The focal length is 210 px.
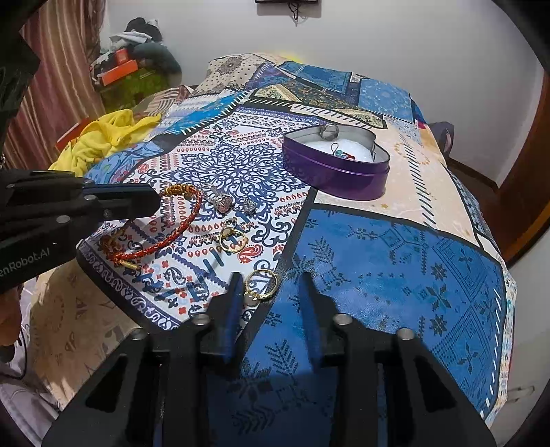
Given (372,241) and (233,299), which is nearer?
(233,299)

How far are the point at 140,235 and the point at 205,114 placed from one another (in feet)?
0.81

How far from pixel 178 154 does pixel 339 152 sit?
0.569 feet

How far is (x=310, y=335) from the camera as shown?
0.08 metres

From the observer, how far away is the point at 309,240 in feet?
0.47

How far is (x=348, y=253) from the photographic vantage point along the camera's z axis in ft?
0.43

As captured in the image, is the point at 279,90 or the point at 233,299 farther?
the point at 279,90

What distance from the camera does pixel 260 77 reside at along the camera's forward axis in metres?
0.50

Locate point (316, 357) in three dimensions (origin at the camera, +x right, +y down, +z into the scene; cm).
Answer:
(1.8, 4.8, 6.7)

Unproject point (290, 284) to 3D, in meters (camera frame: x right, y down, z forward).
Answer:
(0.013, 0.033, 0.121)

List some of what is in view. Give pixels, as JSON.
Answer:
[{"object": "silver ring", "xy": [329, 131]}, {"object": "gold ring", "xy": [262, 283]}, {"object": "small trinket", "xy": [340, 154]}]

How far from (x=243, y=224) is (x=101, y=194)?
0.10m

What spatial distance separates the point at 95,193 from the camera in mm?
88

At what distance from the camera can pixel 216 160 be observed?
8.86 inches

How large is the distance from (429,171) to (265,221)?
0.21 m

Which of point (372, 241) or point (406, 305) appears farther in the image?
point (372, 241)

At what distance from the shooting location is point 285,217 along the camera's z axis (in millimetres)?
159

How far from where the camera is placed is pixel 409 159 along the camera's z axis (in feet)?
0.69
